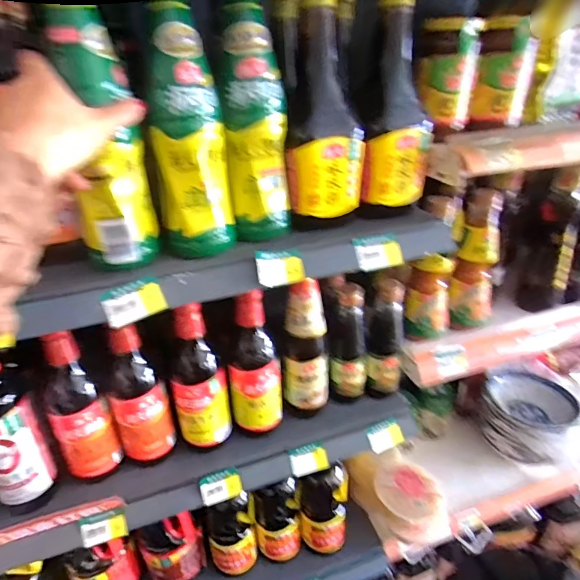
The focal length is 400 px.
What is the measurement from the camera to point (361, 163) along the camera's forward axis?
0.428 metres

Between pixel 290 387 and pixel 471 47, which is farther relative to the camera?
pixel 290 387

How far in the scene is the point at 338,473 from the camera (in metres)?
0.738

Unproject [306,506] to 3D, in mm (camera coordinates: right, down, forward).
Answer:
(27, 396, 766)

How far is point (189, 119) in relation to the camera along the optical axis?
337 mm

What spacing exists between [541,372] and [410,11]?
3.125ft

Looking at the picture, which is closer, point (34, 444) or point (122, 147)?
point (122, 147)

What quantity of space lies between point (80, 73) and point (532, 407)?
113.9cm

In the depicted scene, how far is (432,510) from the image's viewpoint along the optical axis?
2.608 feet

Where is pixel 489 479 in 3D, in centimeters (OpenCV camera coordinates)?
(47.7, 45.4, 102.5)

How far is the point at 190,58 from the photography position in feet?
1.046

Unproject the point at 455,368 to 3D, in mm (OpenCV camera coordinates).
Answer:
(241, 113, 609)

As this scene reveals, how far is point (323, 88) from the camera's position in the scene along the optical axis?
388mm

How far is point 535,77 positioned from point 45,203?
519mm

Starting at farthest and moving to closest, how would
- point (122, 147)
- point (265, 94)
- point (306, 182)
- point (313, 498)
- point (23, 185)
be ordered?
point (313, 498) → point (306, 182) → point (265, 94) → point (122, 147) → point (23, 185)

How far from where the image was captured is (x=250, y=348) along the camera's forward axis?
20.18 inches

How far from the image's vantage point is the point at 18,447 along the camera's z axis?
17.28 inches

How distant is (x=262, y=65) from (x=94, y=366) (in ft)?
1.236

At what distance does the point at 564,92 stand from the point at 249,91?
374mm

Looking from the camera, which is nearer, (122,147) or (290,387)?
(122,147)

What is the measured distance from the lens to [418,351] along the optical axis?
608 mm

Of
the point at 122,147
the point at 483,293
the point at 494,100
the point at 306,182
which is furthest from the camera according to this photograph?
the point at 483,293

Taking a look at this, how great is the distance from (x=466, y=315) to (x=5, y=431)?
2.057 ft
